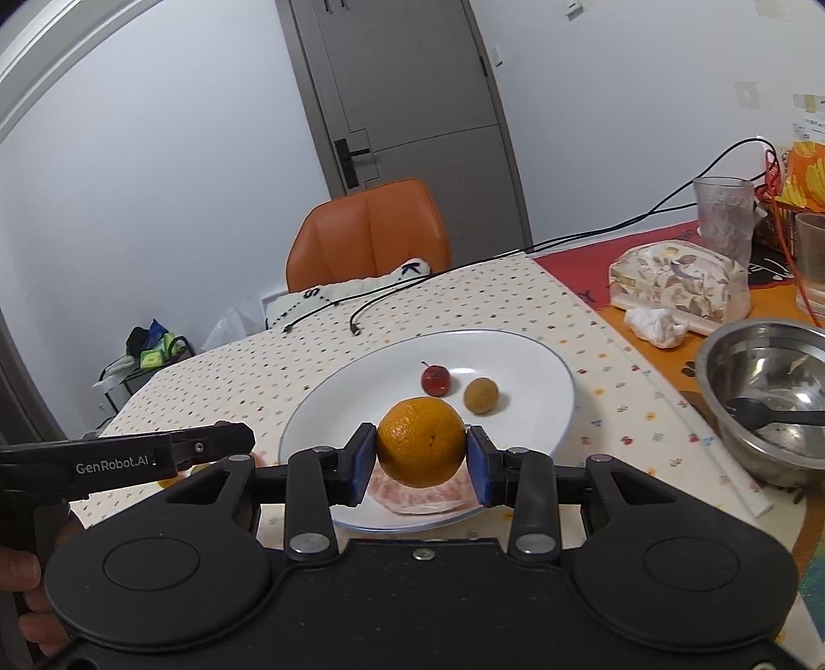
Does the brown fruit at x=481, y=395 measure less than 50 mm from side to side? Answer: yes
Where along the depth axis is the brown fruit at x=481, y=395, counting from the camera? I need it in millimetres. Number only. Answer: 275
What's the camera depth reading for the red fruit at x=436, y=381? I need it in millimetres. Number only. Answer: 312
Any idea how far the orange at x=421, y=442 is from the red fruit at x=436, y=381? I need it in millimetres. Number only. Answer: 190
